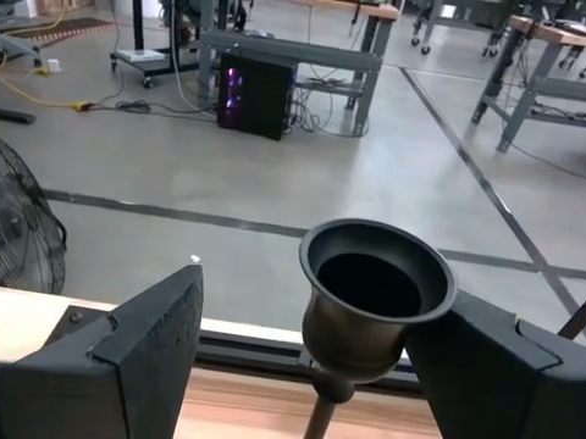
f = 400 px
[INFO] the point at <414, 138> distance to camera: 3.04 m
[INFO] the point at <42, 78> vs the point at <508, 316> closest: the point at <508, 316>
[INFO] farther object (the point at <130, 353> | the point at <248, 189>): the point at <248, 189>
